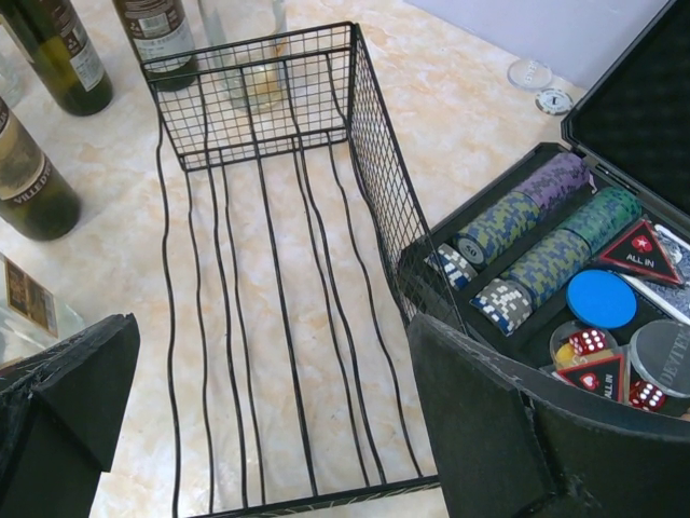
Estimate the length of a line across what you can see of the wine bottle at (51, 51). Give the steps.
True span ≈ 7.2 cm
Edges: (31, 65), (84, 29)
Span in pixels = sqrt((84 - 31)^2 + (65 - 29)^2) = 64 px
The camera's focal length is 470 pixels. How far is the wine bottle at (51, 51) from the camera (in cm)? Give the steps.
Depth = focal length * true span / span in pixels = 470 * 7.2 / 64 = 52.9 cm
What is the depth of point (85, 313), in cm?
46.8
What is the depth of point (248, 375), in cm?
42.3
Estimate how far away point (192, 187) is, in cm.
52.9
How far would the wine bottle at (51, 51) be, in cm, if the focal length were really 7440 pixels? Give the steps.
Depth = focal length * true span / span in pixels = 7440 * 7.2 / 64 = 837.0 cm
